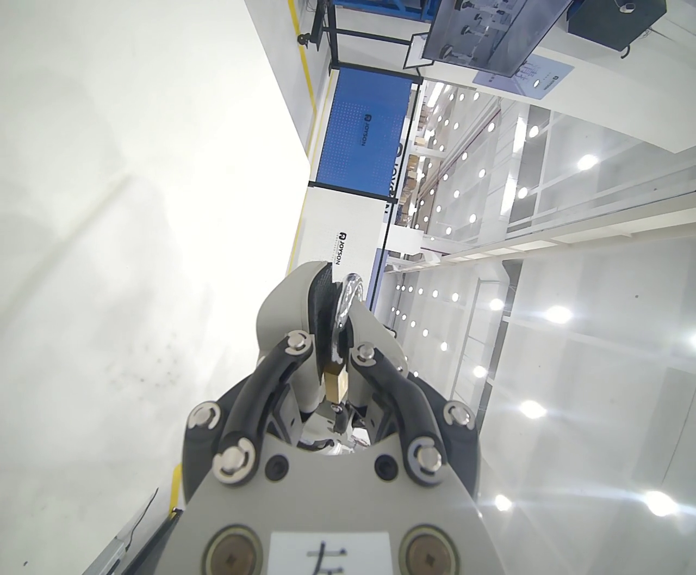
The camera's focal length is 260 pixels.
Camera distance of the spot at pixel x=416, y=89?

3.20 m.

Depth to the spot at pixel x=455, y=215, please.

7.07 m.

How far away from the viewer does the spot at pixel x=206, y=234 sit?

0.30 m.

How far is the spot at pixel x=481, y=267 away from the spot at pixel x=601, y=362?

3.10 m.

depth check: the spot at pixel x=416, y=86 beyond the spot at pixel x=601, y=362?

No.

